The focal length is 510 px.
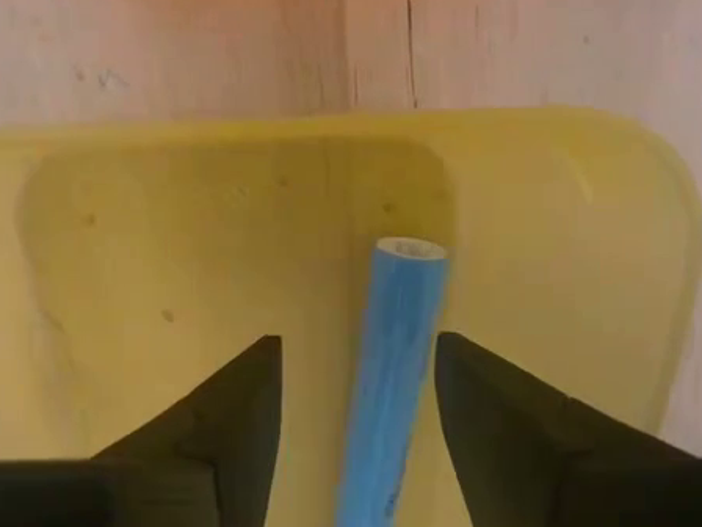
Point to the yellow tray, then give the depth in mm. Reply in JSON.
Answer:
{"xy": [130, 281], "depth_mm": 129}

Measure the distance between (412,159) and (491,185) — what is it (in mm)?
21

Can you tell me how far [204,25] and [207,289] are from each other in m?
0.064

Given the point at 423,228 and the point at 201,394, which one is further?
the point at 423,228

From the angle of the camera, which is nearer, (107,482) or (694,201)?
(107,482)

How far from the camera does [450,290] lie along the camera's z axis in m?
0.138

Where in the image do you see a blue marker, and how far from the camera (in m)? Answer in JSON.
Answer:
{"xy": [389, 359], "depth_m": 0.125}

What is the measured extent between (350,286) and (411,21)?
6.5cm

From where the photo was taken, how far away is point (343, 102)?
0.120m

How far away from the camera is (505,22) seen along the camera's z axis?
0.387 feet

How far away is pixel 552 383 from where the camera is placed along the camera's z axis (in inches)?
5.92

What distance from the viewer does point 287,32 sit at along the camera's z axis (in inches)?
4.49

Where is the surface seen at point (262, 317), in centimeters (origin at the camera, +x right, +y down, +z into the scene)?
(-2.4, 1.5, 13.6)

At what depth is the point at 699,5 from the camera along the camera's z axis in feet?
0.397

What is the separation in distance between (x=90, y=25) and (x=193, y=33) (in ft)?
0.076

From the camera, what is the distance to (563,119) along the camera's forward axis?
0.126 m

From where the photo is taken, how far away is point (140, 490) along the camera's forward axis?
0.116ft

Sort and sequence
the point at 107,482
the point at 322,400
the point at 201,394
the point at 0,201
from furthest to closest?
the point at 322,400 > the point at 0,201 > the point at 201,394 > the point at 107,482

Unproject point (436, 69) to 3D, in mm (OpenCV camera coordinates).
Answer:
(20, -45, 120)
